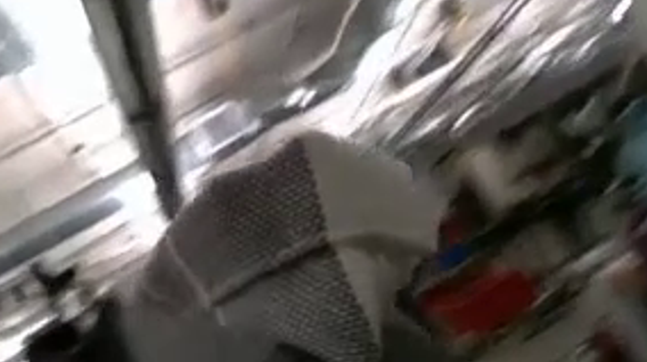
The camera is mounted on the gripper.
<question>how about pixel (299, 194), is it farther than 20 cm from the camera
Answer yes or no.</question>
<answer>No.</answer>
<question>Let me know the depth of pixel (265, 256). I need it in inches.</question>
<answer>3.9 in.</answer>
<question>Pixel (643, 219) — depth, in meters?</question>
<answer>1.788 m.</answer>
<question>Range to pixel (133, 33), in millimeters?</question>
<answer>2277 mm.</answer>
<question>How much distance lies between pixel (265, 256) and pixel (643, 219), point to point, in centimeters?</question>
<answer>185.6 cm.</answer>
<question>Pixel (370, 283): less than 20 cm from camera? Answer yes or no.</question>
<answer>Yes.</answer>
